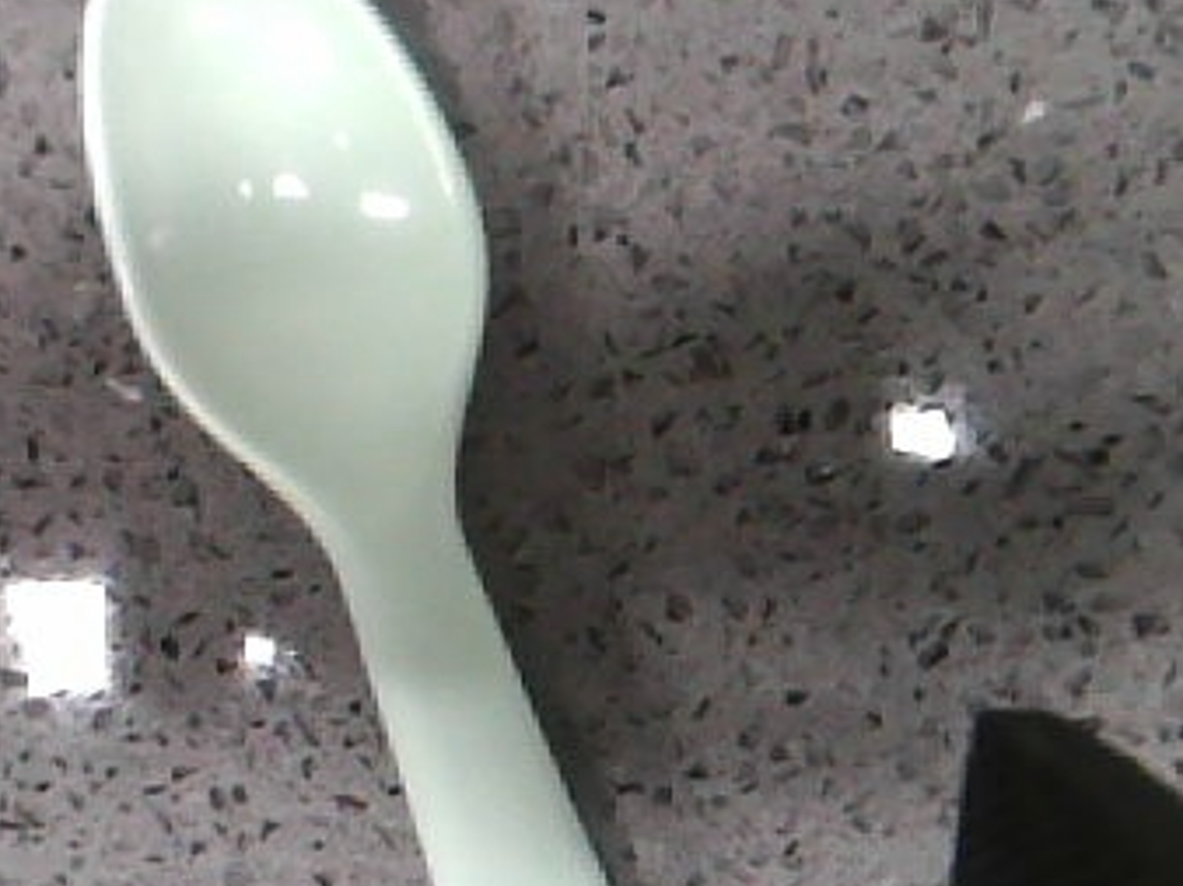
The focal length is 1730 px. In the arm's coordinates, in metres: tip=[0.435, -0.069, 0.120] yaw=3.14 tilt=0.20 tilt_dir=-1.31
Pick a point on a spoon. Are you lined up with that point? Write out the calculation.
Spoon: pixel (292, 215)
Spot straight below the gripper: (441, 632)
Gap right in the image ≈ -0.014 m
Gap up in the image ≈ 0.040 m
Image right, in the arm's axes = (cos(yaw), sin(yaw)) = (cos(3.14), sin(3.14)) = (-1.000, 0.002)
Image up, in the arm's axes = (-sin(yaw), cos(yaw)) = (-0.002, -1.000)
Move = gap right × image right + gap up × image up = -0.014 × (-1.000, 0.002) + 0.040 × (-0.002, -1.000) = (0.014, -0.040) m
Target = tip + move = (0.435, -0.069) + (0.014, -0.040) = (0.449, -0.109) m
Length of the move = √(0.014² + (-0.040)²) = 0.042 m
Lined up (within 0.02 m)? 0.042 ≥ 0.02, so no
